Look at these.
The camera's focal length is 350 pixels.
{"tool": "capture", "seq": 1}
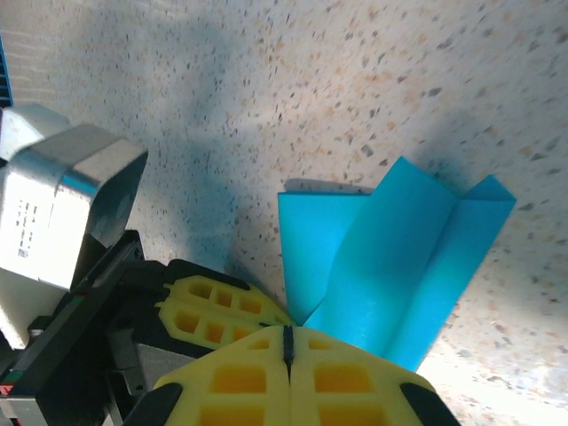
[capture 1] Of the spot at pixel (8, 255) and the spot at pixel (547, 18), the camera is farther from the spot at pixel (8, 255).
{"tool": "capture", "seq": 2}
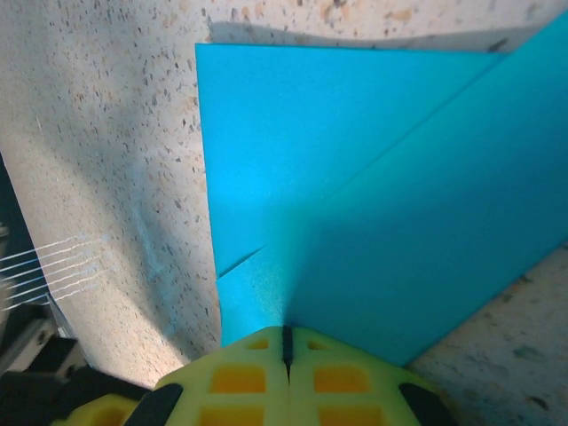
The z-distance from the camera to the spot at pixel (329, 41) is 6.0 cm.
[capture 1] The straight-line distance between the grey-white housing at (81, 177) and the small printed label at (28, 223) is 2.3 cm.
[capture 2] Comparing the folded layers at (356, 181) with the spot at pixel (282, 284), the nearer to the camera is the folded layers at (356, 181).
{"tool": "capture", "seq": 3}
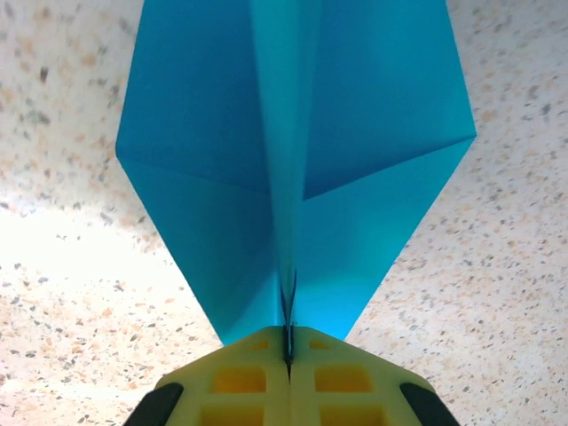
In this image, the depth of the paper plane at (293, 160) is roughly 11.1 cm.
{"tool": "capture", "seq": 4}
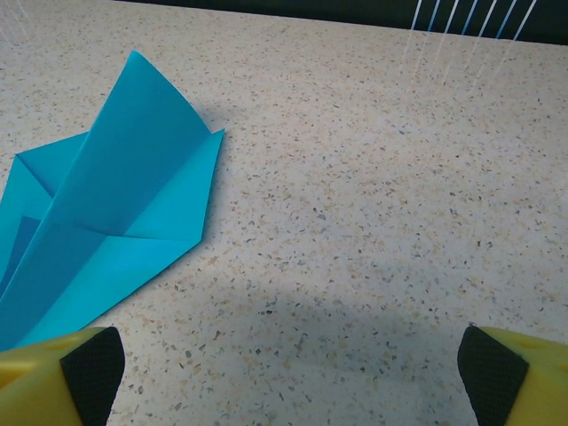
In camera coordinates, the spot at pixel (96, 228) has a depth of 19.6 cm.
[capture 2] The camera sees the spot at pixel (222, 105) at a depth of 8.5 cm.
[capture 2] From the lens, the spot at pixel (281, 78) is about 6.9 cm away.
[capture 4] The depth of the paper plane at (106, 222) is 20.0 cm.
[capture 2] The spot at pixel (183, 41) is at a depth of 9.1 cm.
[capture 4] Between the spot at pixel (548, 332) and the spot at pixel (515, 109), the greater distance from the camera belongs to the spot at pixel (515, 109).
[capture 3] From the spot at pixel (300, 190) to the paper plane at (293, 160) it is 1.0 cm.
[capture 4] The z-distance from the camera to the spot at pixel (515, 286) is 18.9 cm.
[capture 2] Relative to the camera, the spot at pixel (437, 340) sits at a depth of 6.1 cm.
